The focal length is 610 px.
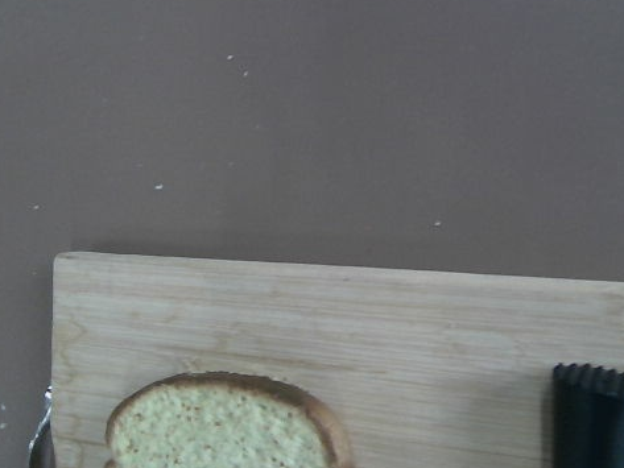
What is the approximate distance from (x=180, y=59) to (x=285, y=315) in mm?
131

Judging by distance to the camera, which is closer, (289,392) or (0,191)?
(289,392)

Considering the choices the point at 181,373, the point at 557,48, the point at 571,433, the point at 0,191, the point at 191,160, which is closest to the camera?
the point at 571,433

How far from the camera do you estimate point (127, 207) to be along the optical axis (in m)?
0.296

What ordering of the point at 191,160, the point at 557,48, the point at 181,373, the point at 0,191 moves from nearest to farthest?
the point at 557,48
the point at 181,373
the point at 191,160
the point at 0,191

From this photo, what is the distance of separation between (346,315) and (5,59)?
0.736 ft

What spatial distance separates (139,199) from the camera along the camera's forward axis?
0.963 feet

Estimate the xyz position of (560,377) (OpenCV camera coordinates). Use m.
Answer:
(0.080, 0.046, 0.193)

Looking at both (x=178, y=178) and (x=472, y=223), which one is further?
(x=178, y=178)

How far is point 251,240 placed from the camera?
27.4 centimetres

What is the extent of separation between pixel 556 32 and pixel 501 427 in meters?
0.151

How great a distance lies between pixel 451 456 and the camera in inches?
8.87

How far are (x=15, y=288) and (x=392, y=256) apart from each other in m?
0.196

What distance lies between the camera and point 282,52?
0.882 feet

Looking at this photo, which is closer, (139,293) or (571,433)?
(571,433)

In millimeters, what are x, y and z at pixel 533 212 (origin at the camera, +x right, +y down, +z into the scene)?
(86, -8, 233)

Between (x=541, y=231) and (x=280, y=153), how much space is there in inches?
4.52

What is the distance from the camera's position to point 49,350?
311 mm

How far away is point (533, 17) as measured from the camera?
23.3cm

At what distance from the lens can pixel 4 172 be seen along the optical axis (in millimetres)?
321

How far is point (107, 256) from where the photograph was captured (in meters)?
0.279

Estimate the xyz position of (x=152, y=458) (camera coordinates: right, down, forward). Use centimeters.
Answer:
(-6.2, 8.7, 24.2)

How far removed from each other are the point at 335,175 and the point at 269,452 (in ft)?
0.372
